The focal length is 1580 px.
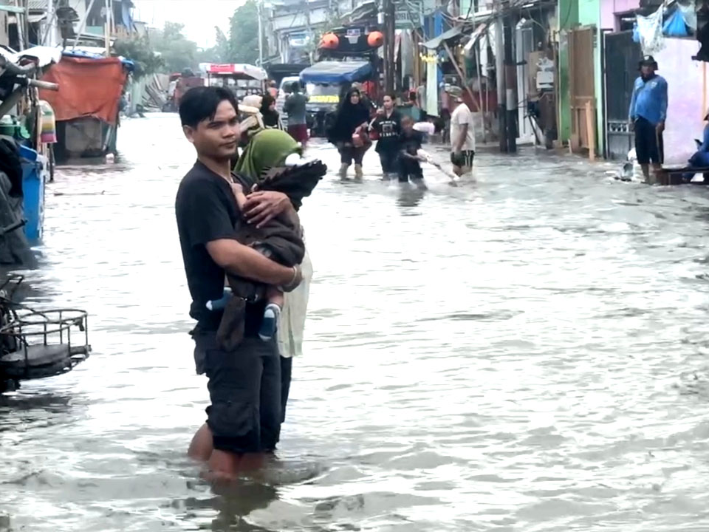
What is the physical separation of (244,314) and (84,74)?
26.9 m

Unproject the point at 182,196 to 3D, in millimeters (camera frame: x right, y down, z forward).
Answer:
(-634, -258, 5839)

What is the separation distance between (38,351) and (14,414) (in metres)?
0.44

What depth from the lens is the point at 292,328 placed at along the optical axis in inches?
246

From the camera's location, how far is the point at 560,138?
32345 millimetres

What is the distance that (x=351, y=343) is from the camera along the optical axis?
376 inches

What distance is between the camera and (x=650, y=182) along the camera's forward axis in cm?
2151

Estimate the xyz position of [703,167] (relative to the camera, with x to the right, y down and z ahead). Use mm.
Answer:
(4670, -1320, 21273)

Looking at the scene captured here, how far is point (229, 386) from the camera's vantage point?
590 cm

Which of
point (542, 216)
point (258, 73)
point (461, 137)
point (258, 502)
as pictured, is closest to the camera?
point (258, 502)

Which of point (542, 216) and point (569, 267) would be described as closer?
point (569, 267)

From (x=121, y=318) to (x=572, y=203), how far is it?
366 inches

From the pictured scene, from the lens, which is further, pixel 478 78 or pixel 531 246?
pixel 478 78

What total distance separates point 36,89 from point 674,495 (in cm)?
2099

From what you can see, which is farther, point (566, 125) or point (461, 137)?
point (566, 125)

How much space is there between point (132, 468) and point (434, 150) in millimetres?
26708

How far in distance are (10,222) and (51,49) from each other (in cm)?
668

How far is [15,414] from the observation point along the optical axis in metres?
7.67

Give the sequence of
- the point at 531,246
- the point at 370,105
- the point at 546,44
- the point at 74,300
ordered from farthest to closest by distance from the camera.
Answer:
the point at 546,44 → the point at 370,105 → the point at 531,246 → the point at 74,300

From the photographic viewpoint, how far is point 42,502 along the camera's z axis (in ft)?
19.8

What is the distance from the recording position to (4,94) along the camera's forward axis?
18163mm

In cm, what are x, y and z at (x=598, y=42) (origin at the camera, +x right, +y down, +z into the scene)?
(439, -402, 2857)

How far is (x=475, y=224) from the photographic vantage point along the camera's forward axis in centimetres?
1675
